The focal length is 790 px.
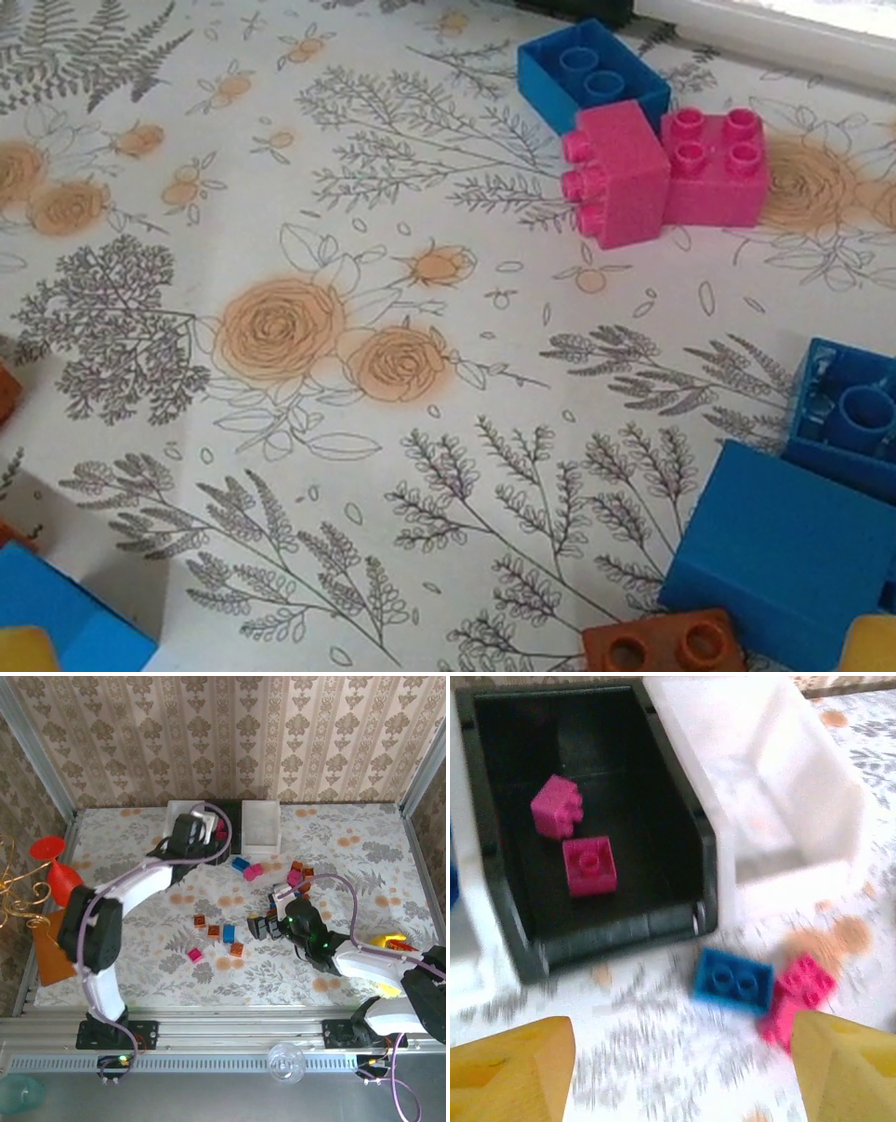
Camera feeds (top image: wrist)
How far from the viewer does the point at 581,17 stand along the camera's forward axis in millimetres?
319

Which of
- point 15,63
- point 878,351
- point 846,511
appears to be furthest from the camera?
point 15,63

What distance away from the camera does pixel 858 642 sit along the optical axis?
9.0 cm

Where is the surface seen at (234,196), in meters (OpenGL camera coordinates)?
(-0.077, 0.050, -0.283)

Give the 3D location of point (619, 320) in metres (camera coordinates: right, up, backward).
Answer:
(0.051, 0.004, -0.236)

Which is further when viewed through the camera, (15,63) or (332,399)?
(15,63)

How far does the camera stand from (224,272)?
0.262 m

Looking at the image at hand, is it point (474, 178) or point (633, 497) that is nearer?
point (633, 497)

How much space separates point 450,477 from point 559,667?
56 millimetres

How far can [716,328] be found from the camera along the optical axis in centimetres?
23.1

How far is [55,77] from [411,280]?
20.2cm

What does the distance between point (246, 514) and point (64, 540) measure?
51mm

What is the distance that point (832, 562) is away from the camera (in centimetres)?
15.7

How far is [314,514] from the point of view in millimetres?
208

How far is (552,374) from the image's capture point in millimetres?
227

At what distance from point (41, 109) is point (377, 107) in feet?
0.471

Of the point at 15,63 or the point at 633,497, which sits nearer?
the point at 633,497

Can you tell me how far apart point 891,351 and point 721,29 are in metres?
0.125

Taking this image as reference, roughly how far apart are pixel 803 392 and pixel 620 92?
124 millimetres

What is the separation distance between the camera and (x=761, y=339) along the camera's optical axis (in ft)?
0.746

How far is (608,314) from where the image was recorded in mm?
237

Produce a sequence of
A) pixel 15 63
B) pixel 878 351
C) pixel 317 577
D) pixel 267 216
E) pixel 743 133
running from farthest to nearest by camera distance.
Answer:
pixel 15 63
pixel 267 216
pixel 743 133
pixel 878 351
pixel 317 577

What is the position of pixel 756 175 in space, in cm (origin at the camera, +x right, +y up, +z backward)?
(9.3, 4.8, -23.9)
